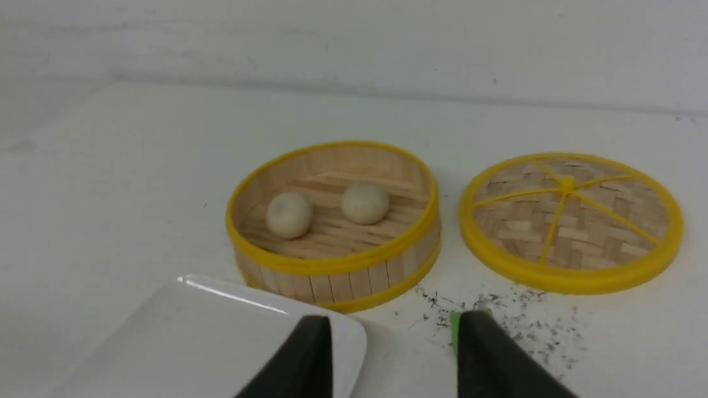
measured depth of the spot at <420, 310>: 547 mm
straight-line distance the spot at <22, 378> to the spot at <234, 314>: 196 mm
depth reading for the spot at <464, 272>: 581 mm
